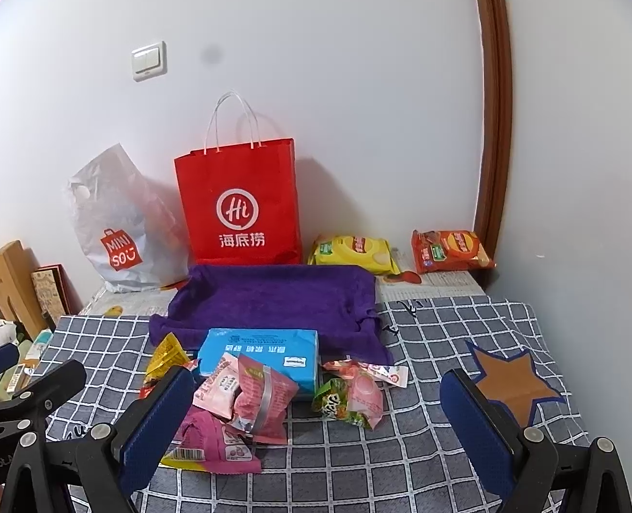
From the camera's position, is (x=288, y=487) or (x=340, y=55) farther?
(x=340, y=55)

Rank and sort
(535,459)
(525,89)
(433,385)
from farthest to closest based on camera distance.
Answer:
(525,89) → (433,385) → (535,459)

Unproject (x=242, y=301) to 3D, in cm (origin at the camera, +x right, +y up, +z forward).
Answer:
(-13.9, -8.4, 54.6)

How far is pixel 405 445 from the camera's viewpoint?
0.906 ft

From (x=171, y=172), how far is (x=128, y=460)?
2.286 feet

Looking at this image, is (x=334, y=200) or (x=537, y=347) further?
(x=334, y=200)

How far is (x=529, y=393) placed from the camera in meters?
0.31

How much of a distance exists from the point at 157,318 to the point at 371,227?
20.21 inches

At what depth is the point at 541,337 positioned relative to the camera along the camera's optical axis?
1.447 feet

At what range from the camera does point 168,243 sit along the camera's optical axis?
57.9cm

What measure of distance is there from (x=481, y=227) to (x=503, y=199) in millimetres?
98

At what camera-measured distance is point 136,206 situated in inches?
19.96

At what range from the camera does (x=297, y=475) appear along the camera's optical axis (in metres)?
0.25

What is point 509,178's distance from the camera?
0.59m

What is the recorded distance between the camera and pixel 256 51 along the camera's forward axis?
1.722 ft

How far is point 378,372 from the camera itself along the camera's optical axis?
0.37 metres

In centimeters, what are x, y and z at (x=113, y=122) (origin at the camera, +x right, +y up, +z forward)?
(-49.5, 34.6, 55.7)

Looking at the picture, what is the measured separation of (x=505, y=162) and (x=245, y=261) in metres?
0.65

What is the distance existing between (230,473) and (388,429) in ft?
0.62

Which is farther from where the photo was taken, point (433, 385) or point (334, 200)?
point (334, 200)

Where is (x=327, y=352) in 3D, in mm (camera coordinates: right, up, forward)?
(17, -139, 418)

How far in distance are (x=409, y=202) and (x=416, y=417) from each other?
1.674ft

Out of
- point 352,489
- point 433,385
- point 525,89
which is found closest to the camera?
point 352,489
